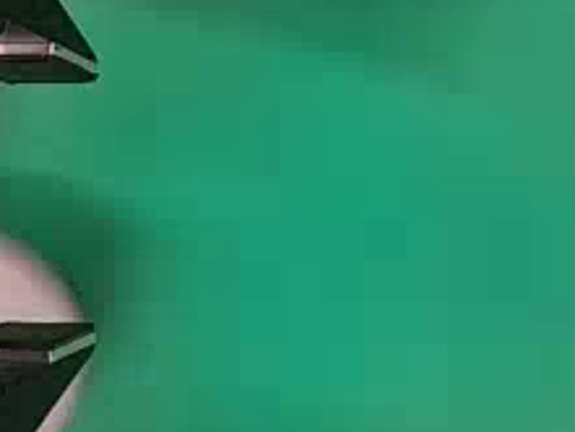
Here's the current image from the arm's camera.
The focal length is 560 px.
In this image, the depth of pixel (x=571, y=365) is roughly 415 millimeters.
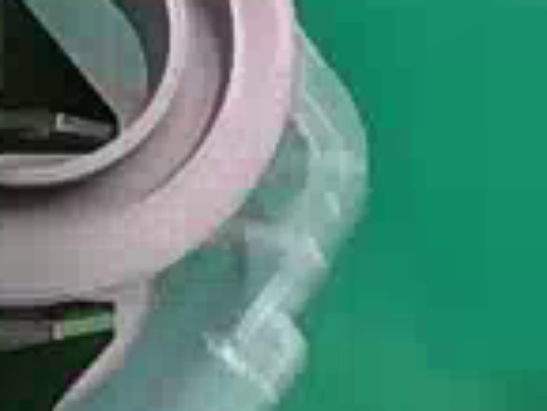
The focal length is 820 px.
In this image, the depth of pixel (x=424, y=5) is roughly 500 millimeters.
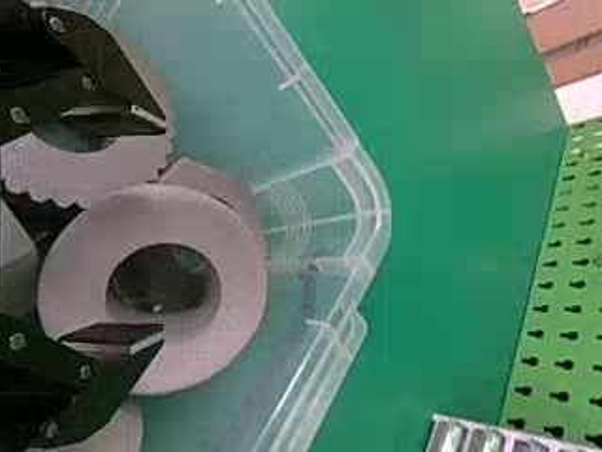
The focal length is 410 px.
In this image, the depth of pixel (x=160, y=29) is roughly 230 millimeters.
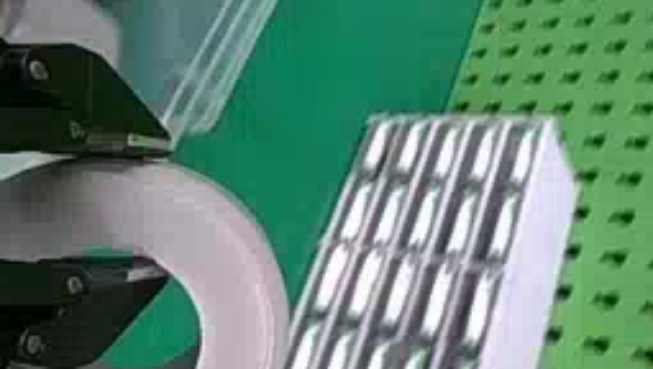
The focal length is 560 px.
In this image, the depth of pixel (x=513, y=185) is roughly 510 millimeters.
